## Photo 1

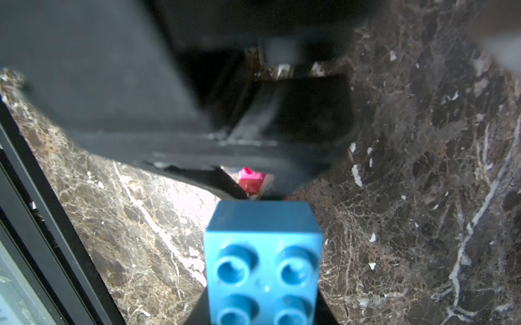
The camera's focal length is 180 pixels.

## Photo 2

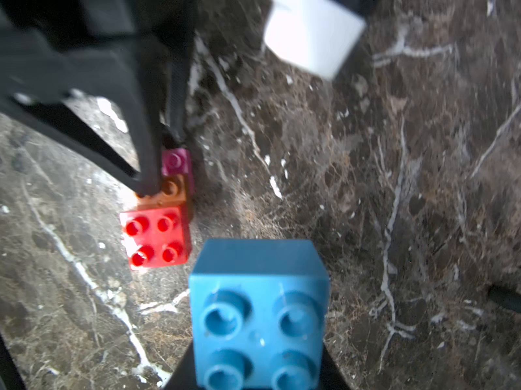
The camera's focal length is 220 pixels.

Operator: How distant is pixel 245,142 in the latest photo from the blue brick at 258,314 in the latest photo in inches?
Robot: 5.6 in.
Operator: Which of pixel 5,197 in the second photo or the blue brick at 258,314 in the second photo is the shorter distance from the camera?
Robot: The blue brick at 258,314 in the second photo.
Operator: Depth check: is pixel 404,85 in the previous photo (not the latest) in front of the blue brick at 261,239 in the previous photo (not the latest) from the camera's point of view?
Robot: No.
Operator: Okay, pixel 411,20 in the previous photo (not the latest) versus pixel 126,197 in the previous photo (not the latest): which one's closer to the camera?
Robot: Pixel 411,20 in the previous photo (not the latest).
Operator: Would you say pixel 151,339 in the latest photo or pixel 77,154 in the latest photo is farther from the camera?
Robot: Pixel 151,339 in the latest photo.
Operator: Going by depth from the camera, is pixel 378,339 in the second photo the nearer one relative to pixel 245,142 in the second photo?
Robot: No.
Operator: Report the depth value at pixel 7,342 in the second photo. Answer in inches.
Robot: 6.7 in.
